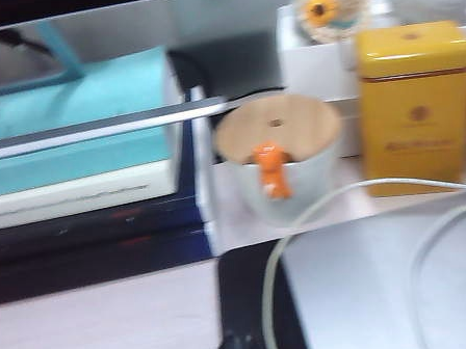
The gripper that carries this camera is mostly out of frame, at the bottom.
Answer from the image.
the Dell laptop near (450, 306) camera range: 291 mm
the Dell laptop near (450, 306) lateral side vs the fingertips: right
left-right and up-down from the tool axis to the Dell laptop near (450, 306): right: 105 mm, then down: 148 mm
